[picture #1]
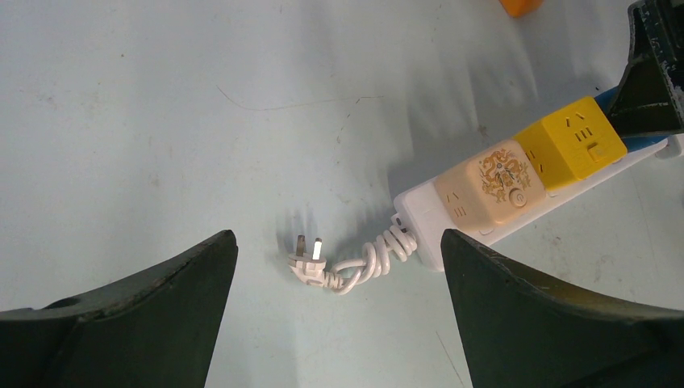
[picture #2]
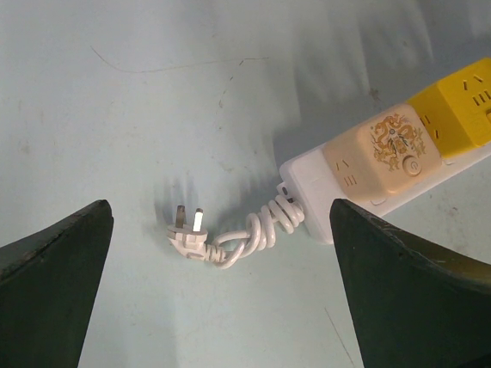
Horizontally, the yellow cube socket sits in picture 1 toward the right.
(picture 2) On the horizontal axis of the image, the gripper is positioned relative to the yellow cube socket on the left.
